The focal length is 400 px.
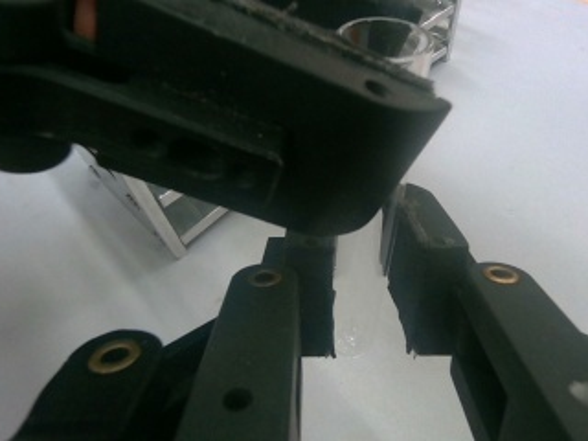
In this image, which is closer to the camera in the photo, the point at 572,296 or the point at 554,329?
the point at 554,329

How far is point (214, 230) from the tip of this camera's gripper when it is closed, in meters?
0.12

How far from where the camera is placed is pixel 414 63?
7.9 cm

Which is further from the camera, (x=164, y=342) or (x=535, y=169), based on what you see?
(x=535, y=169)

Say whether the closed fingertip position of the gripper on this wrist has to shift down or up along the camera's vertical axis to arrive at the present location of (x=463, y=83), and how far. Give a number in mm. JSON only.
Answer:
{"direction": "up", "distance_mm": 105}

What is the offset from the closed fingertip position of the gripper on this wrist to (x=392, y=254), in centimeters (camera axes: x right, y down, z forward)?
(0.4, 0.0, -1.7)

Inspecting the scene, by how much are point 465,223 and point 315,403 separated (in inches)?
4.59

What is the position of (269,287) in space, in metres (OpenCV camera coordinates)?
(-0.004, 0.012, 0.074)

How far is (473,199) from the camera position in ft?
0.69

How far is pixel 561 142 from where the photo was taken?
228 mm

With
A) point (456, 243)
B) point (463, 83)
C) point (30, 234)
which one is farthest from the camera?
point (463, 83)

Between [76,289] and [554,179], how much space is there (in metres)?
0.26

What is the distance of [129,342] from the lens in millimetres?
64

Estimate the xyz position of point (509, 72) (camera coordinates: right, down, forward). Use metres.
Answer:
(0.156, -0.107, 0.274)

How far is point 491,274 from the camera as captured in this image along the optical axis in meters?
0.07

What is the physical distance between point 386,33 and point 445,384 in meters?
0.14

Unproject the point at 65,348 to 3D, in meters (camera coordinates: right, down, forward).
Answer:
(-0.102, 0.057, 0.187)

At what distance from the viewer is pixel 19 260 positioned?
221 millimetres

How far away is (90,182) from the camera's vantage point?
25.0 cm

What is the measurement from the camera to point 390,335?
0.560 ft

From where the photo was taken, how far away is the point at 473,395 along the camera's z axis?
0.233 feet

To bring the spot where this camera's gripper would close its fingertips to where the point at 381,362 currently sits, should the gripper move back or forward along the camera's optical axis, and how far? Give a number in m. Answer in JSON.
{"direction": "forward", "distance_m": 0.054}

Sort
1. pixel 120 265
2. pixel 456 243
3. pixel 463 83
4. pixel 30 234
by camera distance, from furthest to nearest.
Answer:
pixel 463 83 > pixel 30 234 > pixel 120 265 > pixel 456 243

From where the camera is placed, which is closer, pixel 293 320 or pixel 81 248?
pixel 293 320

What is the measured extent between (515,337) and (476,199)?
170 mm

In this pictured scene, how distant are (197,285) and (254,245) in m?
0.03
